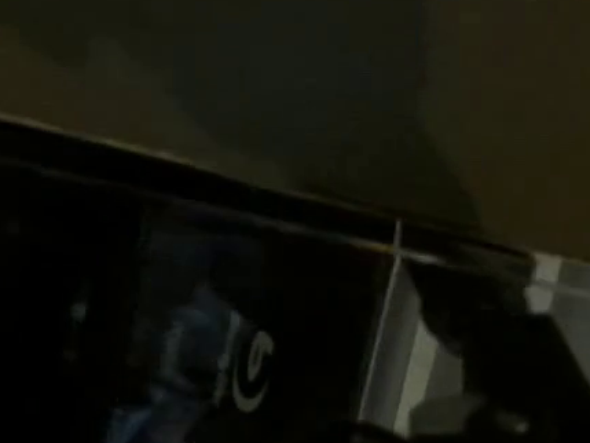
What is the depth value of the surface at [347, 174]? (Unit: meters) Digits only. 0.187
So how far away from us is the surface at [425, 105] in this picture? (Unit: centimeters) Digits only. 18.6
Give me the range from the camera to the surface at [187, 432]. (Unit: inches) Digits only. 9.8
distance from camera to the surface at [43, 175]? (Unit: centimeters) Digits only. 25.7
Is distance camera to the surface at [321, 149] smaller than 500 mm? Yes
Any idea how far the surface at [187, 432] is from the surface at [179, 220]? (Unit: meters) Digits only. 0.053
